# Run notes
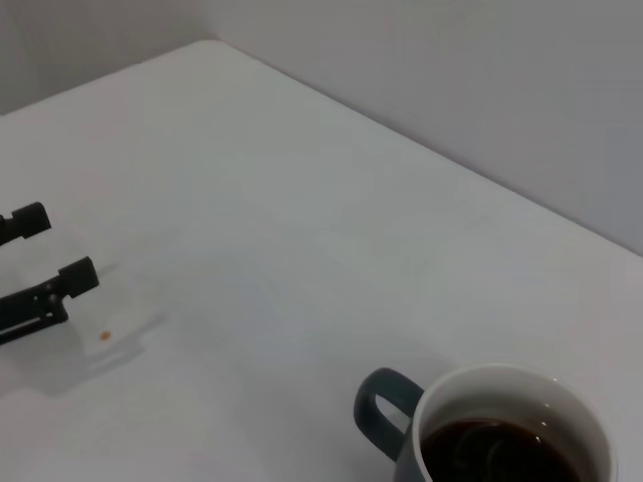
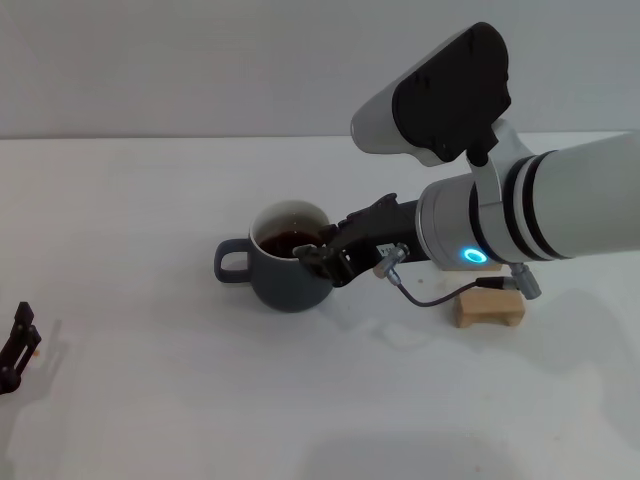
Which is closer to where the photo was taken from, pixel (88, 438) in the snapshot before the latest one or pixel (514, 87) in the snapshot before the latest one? pixel (88, 438) in the snapshot before the latest one
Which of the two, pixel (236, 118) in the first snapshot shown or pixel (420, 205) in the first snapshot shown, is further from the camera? pixel (236, 118) in the first snapshot shown
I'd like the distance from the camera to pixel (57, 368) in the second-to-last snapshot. 37.8 cm
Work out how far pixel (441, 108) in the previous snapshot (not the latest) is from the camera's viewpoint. 49.0 cm
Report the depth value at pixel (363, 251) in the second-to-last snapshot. 44.3 cm
